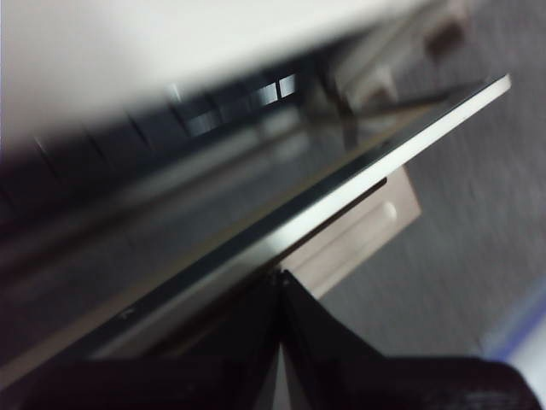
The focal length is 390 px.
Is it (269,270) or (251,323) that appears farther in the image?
(269,270)

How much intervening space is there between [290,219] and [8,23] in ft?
0.329

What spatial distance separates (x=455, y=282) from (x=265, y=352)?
1.066ft

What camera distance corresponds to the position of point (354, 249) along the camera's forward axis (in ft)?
0.502

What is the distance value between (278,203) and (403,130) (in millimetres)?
55

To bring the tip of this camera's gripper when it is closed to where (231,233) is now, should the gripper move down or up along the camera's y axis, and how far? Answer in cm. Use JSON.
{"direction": "up", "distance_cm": 2.1}

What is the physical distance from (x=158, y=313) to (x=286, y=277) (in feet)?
0.129

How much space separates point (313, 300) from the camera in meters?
0.106

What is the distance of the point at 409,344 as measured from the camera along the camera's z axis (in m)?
0.336

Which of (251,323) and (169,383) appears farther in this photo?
(251,323)

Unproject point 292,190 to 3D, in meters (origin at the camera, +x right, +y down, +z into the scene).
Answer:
(0.004, -0.005, 0.135)

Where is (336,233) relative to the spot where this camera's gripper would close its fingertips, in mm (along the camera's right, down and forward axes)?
(20, -19, 20)

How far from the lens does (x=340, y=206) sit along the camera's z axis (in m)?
0.129

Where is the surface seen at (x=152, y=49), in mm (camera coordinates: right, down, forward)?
(-42, -52, 130)

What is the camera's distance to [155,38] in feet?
0.421

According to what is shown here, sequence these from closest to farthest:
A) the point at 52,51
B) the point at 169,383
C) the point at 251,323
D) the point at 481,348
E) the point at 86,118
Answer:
1. the point at 169,383
2. the point at 251,323
3. the point at 52,51
4. the point at 86,118
5. the point at 481,348

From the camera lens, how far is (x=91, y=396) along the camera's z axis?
52 millimetres

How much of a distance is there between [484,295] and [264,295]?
0.341 m

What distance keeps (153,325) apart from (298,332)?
0.043m

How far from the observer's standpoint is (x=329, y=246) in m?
0.144

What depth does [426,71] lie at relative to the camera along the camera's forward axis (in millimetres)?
433

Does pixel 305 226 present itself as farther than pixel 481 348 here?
No

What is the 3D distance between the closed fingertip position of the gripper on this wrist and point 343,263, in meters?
0.038

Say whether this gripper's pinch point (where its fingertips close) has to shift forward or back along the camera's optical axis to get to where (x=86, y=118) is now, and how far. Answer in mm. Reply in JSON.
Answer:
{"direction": "forward", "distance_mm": 18}

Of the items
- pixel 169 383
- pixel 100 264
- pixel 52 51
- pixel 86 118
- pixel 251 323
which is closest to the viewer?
pixel 169 383

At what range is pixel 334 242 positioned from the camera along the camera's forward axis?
0.144 meters

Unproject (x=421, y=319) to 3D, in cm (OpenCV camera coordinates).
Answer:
(12.6, 10.2, 34.6)
